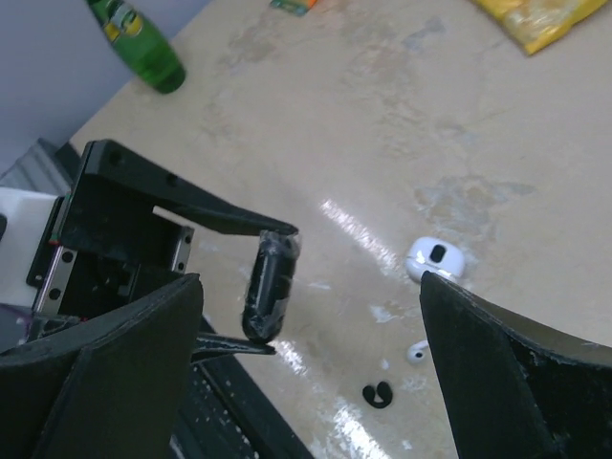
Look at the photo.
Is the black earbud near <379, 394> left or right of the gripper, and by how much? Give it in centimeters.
6 cm to the right
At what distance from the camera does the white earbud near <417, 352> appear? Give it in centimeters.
34 cm
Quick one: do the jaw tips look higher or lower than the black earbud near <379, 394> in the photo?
higher
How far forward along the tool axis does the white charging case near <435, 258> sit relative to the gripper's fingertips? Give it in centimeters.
13 cm
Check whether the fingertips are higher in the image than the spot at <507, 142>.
no
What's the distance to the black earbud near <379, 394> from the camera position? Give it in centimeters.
34 cm
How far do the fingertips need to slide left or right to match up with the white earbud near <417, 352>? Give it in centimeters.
10 cm to the right
